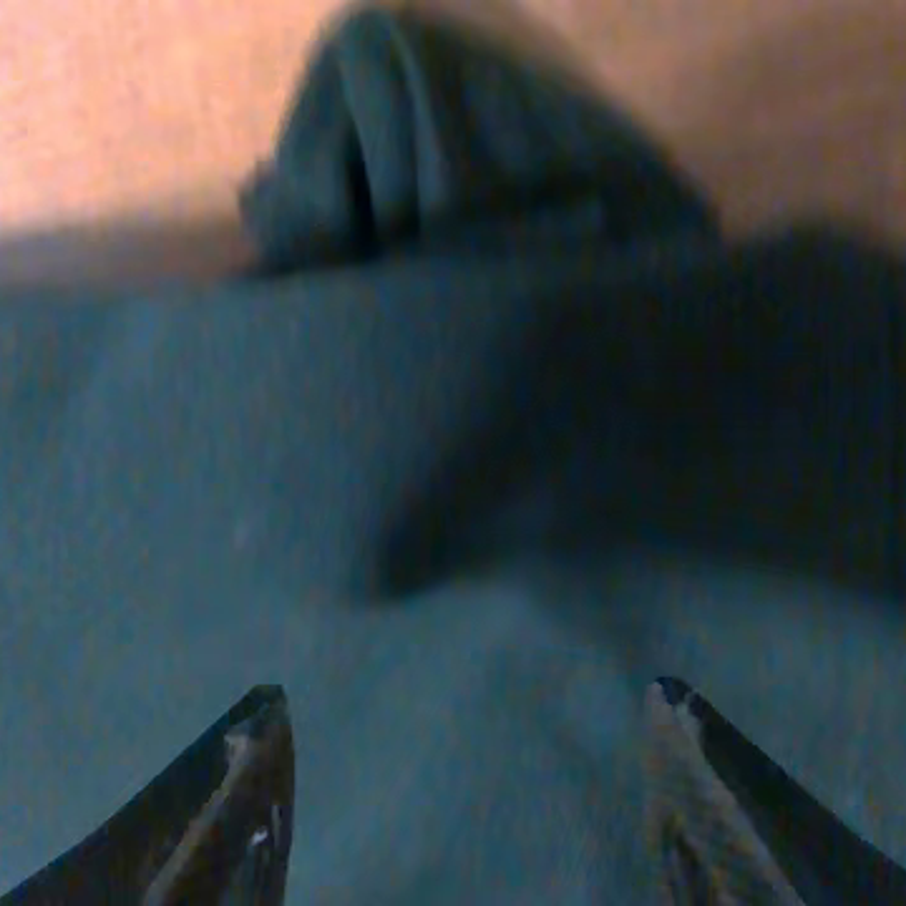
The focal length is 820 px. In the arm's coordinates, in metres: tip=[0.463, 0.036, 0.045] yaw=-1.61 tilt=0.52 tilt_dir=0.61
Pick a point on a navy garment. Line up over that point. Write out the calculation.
Navy garment: at (547, 451)
Where the gripper would land: (566, 637)
Error right in the picture: about -0.002 m
Error up in the picture: about 0.034 m
Picture right, in the arm's axes = (cos(yaw), sin(yaw)) = (cos(-1.61), sin(-1.61)) = (-0.039, -0.999)
Picture up, in the arm's axes = (-sin(yaw), cos(yaw)) = (0.999, -0.039)
Move = error right * picture right + error up * picture up = -0.002 * (-0.039, -0.999) + 0.034 * (0.999, -0.039) = (0.034, 0.001) m
Target = tip + move = (0.463, 0.036) + (0.034, 0.001) = (0.497, 0.037) m
Length of the move = sqrt(0.034^2 + 0.001^2) = 0.034 m
Lined up to begin with (within 0.02 m)? 0.034 >= 0.02, so no
